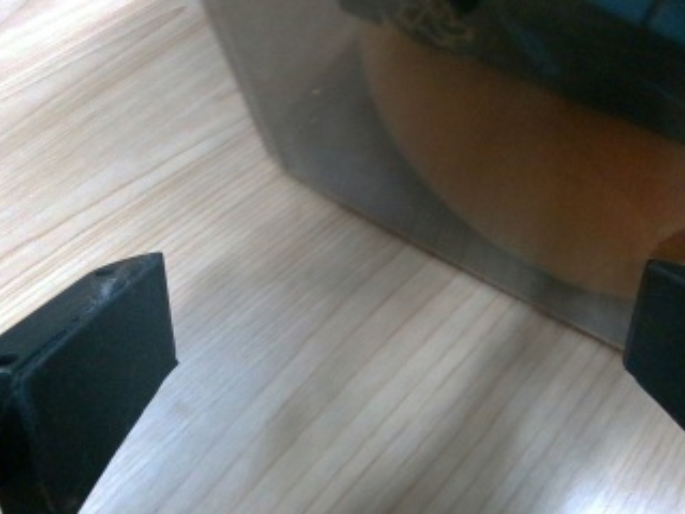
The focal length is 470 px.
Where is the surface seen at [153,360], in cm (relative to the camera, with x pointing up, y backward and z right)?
(-1.8, -8.2, -3.3)

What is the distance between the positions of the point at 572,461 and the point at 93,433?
0.12 metres

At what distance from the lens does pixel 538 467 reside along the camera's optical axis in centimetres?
12.2

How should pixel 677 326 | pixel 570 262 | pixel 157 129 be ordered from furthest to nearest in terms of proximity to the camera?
pixel 157 129, pixel 570 262, pixel 677 326

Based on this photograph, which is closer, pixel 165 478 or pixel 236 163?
pixel 165 478

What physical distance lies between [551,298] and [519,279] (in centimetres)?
1.1

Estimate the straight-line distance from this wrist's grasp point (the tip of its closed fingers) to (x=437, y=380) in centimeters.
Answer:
3.7

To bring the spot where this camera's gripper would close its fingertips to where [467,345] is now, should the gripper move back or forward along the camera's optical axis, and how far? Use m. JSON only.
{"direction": "forward", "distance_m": 0.024}

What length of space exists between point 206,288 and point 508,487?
0.344ft

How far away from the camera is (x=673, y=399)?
0.08 meters

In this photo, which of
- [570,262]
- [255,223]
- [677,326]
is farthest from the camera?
[255,223]

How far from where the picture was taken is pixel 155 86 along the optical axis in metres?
0.19

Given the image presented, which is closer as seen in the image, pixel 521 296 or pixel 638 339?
pixel 638 339

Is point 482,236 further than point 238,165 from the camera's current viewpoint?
No

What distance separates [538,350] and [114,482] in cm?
12.4

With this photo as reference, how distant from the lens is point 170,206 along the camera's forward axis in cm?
16.5

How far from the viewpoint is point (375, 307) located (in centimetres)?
14.4

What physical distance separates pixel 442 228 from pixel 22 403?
0.348 feet

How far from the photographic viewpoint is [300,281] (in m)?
0.15

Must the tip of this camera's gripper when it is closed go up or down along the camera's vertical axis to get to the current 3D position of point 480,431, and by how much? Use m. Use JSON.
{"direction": "down", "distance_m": 0.040}

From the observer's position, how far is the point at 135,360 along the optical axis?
77mm

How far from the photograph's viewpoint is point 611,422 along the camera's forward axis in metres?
0.13

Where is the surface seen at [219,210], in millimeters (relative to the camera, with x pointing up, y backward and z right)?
(16, -163, -43)

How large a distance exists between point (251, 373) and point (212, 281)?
0.03m

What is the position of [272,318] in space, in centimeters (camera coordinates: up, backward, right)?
(-1.9, -14.4, -2.1)

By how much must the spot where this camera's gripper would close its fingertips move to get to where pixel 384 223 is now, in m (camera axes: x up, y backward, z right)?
(0.018, -0.039, 0.001)

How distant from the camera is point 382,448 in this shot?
126mm
